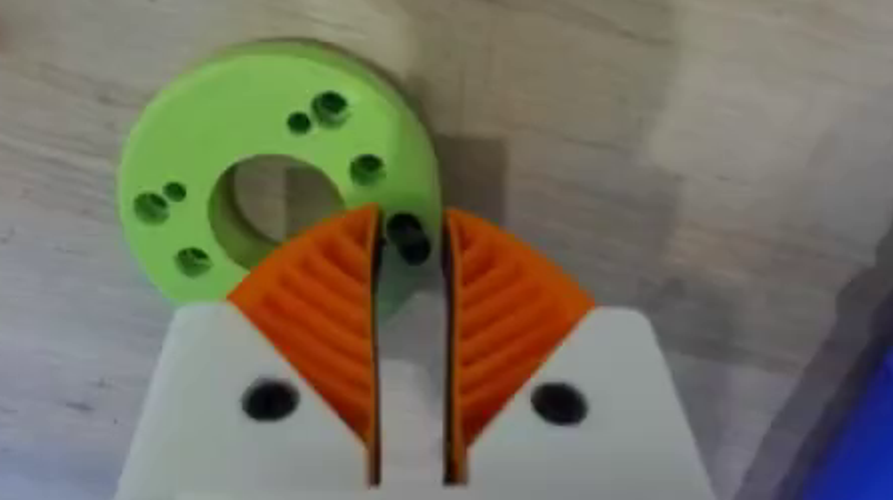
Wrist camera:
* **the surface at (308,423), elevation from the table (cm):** 11.5
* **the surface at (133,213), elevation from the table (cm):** 2.0
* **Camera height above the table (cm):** 20.0
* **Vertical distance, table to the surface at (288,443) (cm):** 11.9
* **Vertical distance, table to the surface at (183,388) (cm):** 11.0
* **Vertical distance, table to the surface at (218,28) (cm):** 0.0
